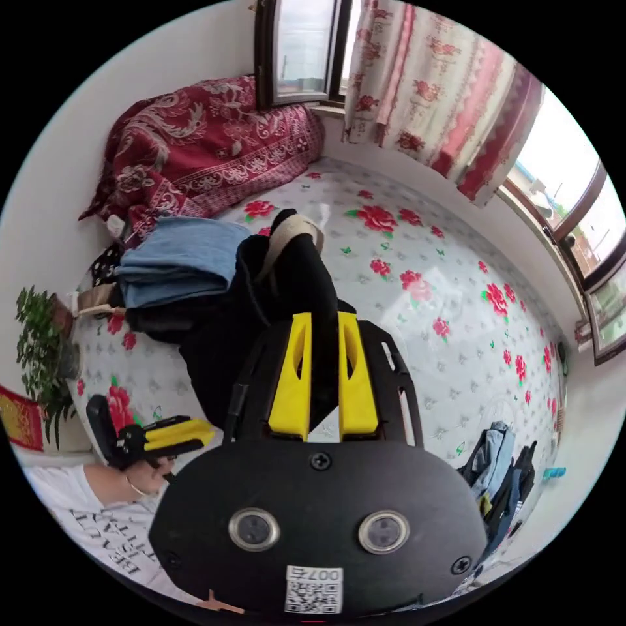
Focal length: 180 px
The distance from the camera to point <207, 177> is 20.9in.
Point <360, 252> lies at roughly 26.6in from the camera.
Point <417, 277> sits 25.7in from the camera.
